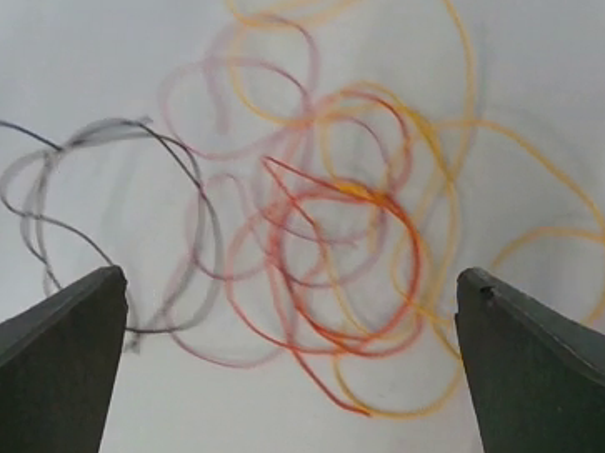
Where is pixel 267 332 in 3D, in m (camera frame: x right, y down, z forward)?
(-0.021, 0.064, 0.396)

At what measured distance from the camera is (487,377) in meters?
0.126

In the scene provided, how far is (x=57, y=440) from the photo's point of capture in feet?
0.353

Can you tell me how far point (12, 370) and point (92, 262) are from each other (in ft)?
1.276

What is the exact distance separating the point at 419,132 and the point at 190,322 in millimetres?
187

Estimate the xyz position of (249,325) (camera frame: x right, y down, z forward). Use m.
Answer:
(-0.032, 0.059, 0.390)

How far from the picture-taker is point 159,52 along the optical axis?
46.1 cm

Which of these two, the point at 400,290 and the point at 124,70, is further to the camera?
the point at 124,70

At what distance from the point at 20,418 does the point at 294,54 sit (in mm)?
350

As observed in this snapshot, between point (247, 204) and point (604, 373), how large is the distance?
338mm

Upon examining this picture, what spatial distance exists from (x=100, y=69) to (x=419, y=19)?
24.4 cm

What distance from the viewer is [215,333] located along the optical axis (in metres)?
0.412

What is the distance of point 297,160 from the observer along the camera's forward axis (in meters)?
0.402

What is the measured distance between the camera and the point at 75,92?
19.39 inches

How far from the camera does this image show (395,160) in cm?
37.4

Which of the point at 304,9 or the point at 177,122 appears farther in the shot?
the point at 177,122

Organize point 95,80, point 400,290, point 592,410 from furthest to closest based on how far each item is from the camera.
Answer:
point 95,80 → point 400,290 → point 592,410

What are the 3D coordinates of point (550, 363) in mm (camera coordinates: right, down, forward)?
(36, 20, 95)

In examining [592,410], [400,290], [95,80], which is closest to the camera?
[592,410]

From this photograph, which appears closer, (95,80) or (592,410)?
(592,410)

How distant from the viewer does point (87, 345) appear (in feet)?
0.398

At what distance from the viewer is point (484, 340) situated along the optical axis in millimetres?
129

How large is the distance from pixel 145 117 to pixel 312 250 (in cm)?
16.4
